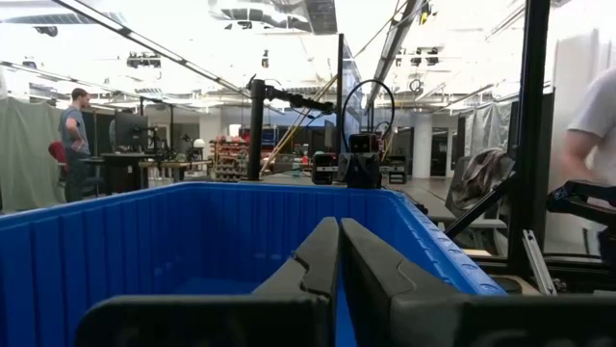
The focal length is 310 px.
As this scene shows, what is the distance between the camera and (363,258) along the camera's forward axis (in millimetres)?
75

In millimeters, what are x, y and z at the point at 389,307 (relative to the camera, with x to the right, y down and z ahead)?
(15, 25, 58)

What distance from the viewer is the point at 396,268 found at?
6.9 centimetres

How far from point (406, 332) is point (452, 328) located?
15 mm

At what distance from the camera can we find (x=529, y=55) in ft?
1.990

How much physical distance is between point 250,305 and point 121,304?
0.014 metres

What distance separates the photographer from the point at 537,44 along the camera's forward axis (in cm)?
59.6

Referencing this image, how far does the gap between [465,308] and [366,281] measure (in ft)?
0.127

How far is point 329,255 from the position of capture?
76mm

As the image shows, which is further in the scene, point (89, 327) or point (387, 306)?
point (387, 306)

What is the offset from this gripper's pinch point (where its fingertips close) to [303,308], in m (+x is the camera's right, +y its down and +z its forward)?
(-0.011, -0.004, -0.074)

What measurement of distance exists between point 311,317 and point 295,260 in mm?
37

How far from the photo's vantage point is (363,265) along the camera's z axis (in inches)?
2.93

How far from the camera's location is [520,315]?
0.035 meters

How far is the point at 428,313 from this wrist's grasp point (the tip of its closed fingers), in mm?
67

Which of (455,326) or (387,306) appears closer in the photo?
(455,326)

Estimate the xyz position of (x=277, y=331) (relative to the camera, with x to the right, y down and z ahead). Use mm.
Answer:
(-4, 18, 36)

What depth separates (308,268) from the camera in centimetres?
6.9

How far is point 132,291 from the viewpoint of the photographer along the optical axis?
1.471ft

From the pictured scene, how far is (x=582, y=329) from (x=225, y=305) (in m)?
0.041

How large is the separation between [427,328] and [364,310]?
0.034m

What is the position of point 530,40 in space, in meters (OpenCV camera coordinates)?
(0.429, -0.262, 0.601)
